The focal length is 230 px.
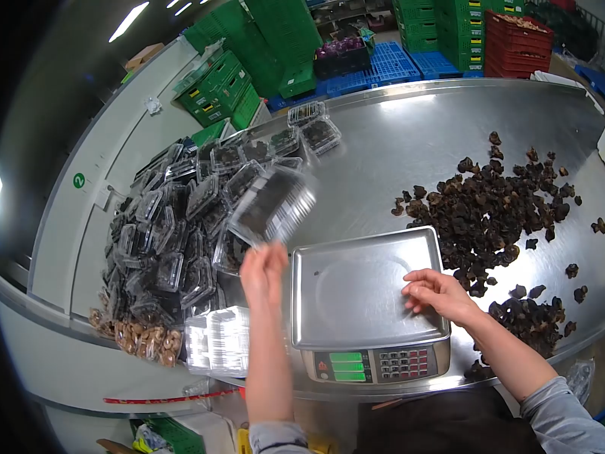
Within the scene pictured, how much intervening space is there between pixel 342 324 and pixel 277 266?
0.19 m

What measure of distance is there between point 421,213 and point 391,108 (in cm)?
53.4

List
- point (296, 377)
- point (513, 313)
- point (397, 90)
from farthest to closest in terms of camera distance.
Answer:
point (397, 90), point (296, 377), point (513, 313)

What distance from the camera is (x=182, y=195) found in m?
0.89

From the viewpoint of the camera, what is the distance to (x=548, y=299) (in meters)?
0.32

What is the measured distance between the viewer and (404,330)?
0.40 meters

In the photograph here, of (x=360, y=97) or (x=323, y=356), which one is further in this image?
(x=360, y=97)

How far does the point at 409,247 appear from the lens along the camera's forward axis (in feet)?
1.53

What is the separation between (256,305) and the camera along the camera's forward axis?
362 millimetres

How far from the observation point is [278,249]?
0.41 metres

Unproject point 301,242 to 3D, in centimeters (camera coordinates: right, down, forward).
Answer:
(-0.3, 4.5, 69.8)

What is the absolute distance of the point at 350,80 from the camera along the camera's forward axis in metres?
2.34

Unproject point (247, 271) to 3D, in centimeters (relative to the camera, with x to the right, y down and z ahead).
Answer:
(-9.5, 7.5, 38.9)

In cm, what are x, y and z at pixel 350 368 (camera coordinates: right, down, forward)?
(9.7, 32.6, 45.5)

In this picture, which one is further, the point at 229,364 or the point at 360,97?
the point at 360,97

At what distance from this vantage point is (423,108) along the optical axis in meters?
0.78

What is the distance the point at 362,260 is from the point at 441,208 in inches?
10.20

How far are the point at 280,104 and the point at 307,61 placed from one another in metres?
0.68

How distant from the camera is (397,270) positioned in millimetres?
454

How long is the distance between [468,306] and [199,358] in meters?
0.69

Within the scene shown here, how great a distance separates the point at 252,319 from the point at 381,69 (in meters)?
3.01

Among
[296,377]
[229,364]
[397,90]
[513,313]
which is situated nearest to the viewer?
[513,313]
